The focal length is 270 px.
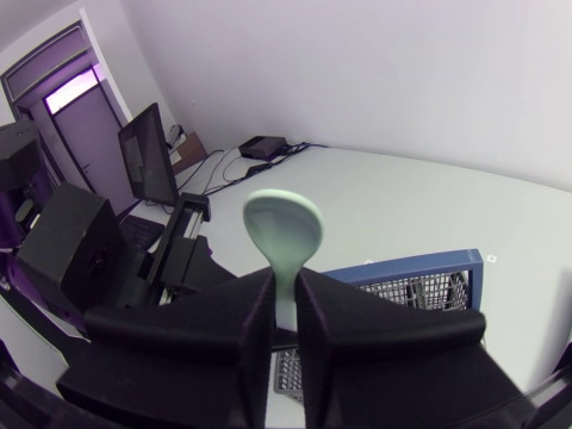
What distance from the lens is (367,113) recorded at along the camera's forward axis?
2.464 ft

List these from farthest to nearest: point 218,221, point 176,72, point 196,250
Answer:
1. point 176,72
2. point 218,221
3. point 196,250

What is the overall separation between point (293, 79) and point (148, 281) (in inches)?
36.76

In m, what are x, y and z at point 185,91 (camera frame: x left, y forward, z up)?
(0.771, 1.808, 0.930)

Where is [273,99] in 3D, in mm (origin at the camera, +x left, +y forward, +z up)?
(54, 1066, 482)

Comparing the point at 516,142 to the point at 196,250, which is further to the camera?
the point at 516,142

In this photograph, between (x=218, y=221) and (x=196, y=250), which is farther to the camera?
(x=218, y=221)

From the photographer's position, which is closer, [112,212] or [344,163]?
[112,212]

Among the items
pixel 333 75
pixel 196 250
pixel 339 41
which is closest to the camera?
pixel 196 250

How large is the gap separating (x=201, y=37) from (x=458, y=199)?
1363 mm

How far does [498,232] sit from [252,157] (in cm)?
101.0

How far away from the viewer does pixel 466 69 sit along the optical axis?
0.432 metres

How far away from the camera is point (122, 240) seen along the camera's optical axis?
0.117 m

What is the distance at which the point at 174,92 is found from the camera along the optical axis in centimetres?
199.3

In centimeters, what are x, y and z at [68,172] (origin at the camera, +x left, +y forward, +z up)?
(351.2, 329.1, 62.7)

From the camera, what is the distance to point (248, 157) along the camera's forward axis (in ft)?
3.987

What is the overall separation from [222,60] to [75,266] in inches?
53.03

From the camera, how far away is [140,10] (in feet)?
4.887

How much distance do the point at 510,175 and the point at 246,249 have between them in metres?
0.696

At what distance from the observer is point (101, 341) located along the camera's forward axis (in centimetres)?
4.0

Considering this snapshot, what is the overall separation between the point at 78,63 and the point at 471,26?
4888 millimetres

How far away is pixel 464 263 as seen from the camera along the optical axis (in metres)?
0.179

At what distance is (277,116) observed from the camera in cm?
112.1
